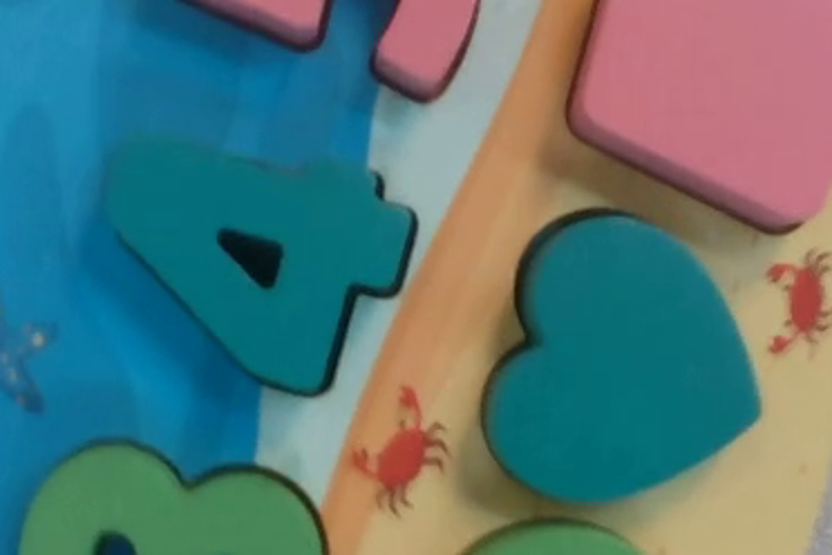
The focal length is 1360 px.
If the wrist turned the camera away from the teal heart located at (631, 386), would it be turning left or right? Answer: left
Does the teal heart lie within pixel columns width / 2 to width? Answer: yes
